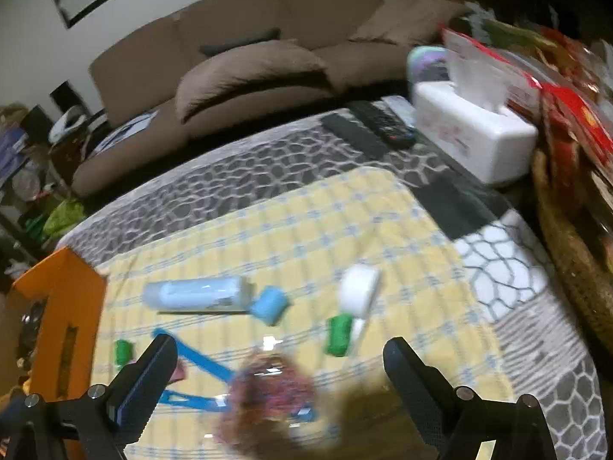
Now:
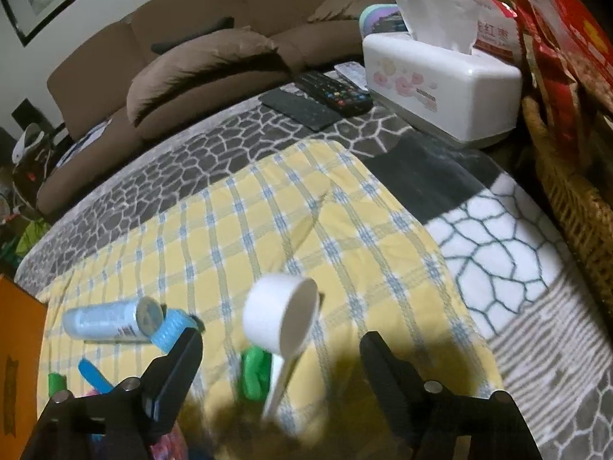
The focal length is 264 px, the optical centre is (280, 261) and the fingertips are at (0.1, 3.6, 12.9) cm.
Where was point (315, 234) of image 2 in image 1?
[377, 241]
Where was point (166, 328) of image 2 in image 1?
[267, 300]
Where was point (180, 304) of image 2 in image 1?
[268, 284]
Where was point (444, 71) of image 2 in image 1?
[478, 129]
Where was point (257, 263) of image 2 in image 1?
[334, 258]
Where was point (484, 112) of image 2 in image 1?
[504, 162]
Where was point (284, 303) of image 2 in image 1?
[368, 285]
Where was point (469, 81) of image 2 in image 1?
[496, 139]
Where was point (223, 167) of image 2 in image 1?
[294, 178]
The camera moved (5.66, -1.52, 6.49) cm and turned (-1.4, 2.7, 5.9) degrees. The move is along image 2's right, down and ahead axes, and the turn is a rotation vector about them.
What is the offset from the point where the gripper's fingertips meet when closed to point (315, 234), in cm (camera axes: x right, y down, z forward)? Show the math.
Match in image 1: (377, 241)
Lens distortion: too large to triangulate
Depth ≈ 18.9 cm
Right of the camera = (x - centre x) * depth / focal length = (315 - 280) * 18.9 / 264 = 2.5 cm
Down from the camera = (y - centre y) * depth / focal length = (234 - 261) * 18.9 / 264 = -1.9 cm
Offset = (right, down, depth) - fingertips = (2.5, -1.9, 18.9) - (0.1, 3.6, 12.9) = (2.4, -5.5, 6.0) cm
Between the fingers? no
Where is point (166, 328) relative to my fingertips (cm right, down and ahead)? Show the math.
Match in image 1: (267, 300)
Lens distortion: too large to triangulate
Depth ≈ 16.1 cm
Right of the camera ≈ -7.6 cm
Down from the camera ≈ 4.5 cm
Offset = (right, down, depth) - fingertips = (-7.6, 4.5, 16.1) - (0.1, 3.6, 12.9) = (-7.7, 0.9, 3.2) cm
Between the fingers? no
